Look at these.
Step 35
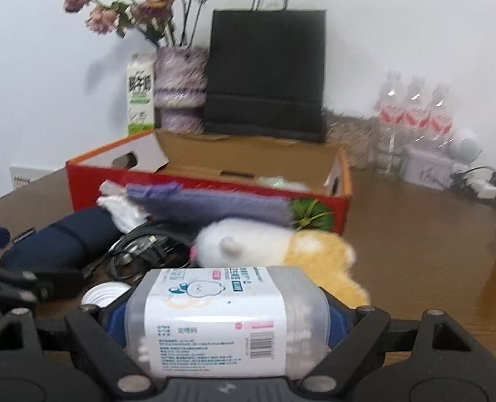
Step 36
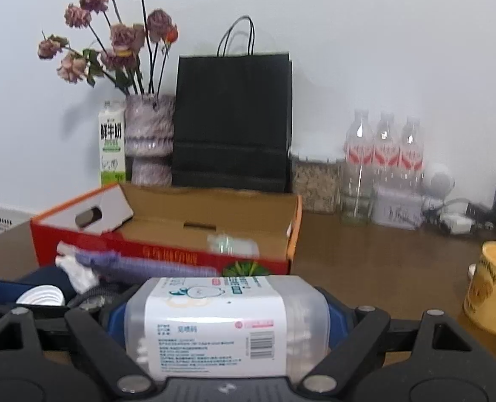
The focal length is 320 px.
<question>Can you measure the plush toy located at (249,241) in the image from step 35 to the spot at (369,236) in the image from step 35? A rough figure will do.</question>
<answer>21 centimetres</answer>
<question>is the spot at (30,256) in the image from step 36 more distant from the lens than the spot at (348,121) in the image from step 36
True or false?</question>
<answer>False</answer>
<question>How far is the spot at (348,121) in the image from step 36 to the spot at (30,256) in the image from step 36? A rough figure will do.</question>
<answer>70 centimetres</answer>
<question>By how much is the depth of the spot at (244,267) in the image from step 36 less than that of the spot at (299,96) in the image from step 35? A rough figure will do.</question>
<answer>33 centimetres</answer>
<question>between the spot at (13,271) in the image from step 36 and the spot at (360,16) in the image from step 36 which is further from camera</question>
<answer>The spot at (360,16) in the image from step 36</answer>
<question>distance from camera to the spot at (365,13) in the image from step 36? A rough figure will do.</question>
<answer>62 centimetres</answer>
